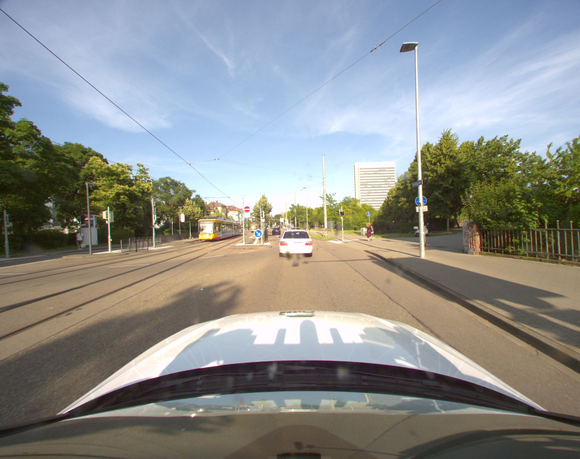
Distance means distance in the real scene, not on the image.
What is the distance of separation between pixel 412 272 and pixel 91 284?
372 inches

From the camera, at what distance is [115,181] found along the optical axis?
31.8 m

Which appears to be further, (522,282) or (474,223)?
(474,223)

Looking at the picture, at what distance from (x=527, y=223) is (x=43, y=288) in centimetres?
1467

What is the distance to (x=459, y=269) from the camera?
6.24 m

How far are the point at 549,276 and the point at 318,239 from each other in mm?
20654

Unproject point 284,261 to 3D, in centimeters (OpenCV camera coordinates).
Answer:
(-41, 148, 973)

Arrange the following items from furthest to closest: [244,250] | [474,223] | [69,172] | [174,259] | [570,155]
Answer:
[570,155]
[69,172]
[244,250]
[174,259]
[474,223]

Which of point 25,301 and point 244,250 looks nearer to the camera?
point 25,301

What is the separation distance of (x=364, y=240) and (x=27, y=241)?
3403 centimetres

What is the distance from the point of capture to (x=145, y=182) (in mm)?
32833

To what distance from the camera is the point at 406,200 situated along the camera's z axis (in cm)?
3280

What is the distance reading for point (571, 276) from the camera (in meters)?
4.93

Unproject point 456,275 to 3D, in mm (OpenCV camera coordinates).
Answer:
(4260, 1212, 5701)

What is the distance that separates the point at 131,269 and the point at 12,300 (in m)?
3.64

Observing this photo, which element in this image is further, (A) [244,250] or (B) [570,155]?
(B) [570,155]

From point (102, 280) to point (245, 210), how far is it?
14.4 metres

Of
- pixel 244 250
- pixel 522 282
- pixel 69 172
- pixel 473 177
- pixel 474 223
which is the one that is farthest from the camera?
pixel 473 177

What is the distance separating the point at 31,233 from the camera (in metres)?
23.3

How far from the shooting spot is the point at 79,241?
2198cm

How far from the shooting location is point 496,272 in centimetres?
571

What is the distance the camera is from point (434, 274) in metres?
5.86

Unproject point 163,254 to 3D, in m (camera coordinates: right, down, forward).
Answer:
(-8.38, 1.66, 13.96)
